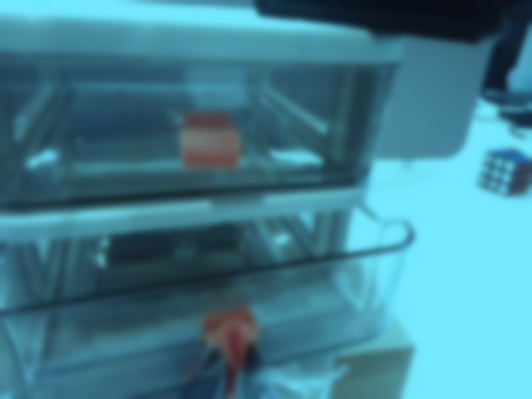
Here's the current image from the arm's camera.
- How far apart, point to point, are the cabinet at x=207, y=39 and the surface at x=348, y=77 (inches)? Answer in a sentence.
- Measured point to point, the cabinet at x=207, y=39 and the surface at x=348, y=77 are 1.7 in apart.
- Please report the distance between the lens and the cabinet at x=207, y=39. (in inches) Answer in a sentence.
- The camera sees the cabinet at x=207, y=39 at a depth of 4.1 in.
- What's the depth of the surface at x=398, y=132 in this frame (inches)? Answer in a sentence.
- Looking through the camera, the surface at x=398, y=132 is about 26.3 in away.
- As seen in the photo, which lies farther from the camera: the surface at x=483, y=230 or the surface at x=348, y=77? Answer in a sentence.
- Given the surface at x=483, y=230 and the surface at x=348, y=77, the farther one from the lens is the surface at x=483, y=230.
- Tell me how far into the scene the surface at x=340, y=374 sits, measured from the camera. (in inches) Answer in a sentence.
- The depth at the surface at x=340, y=374 is 7.7 in.
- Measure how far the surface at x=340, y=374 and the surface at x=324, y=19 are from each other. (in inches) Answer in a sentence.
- The distance of the surface at x=340, y=374 from the surface at x=324, y=19 is about 6.4 in.
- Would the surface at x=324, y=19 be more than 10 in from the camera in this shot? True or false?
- false
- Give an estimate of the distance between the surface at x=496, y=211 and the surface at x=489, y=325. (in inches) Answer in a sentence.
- Going straight from the surface at x=496, y=211 to the surface at x=489, y=325 covers 11.3 in.
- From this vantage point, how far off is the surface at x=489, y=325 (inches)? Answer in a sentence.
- Looking through the camera, the surface at x=489, y=325 is about 14.3 in away.
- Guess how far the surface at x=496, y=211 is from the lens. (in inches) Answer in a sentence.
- The distance between the lens and the surface at x=496, y=211 is 23.3 in.
